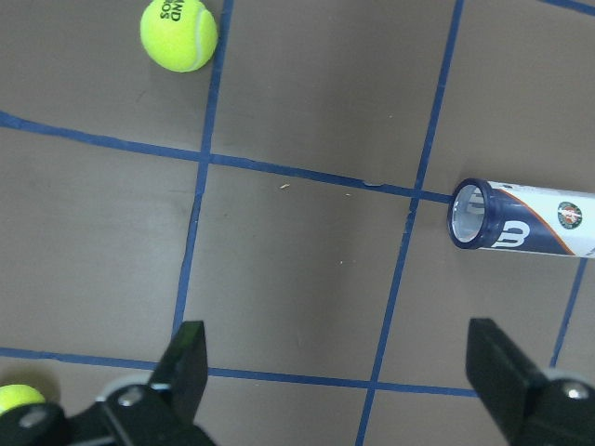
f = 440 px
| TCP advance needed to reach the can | 28.6 cm. |
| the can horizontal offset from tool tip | 17.1 cm to the right. |
